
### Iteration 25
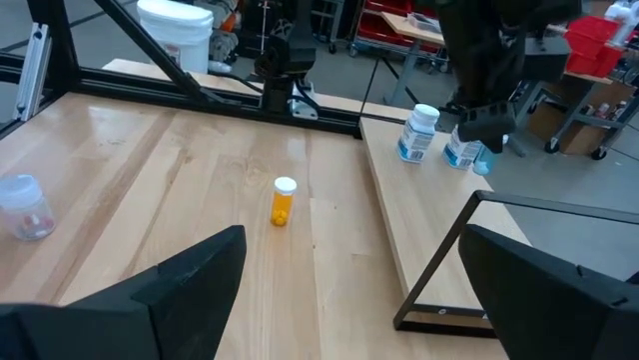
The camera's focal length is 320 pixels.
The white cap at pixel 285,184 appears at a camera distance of 381 mm.

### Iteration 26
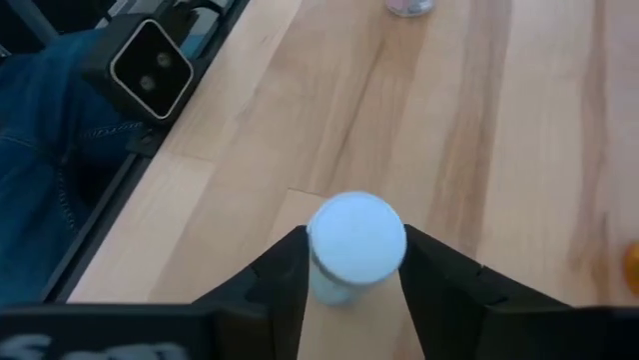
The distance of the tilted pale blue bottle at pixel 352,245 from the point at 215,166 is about 121 mm.
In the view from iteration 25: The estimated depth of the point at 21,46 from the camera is 2469 mm.
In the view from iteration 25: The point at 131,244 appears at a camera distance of 342 mm.
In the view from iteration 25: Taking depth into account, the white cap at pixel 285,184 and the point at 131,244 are 178 mm apart.
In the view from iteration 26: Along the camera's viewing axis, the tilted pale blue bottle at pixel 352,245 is 85 mm out.
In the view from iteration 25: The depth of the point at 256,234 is 391 mm.
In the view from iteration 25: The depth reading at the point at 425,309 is 310 mm.
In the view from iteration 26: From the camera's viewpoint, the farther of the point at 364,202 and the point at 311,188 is the point at 311,188.
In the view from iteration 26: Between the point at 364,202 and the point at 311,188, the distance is 76 mm.
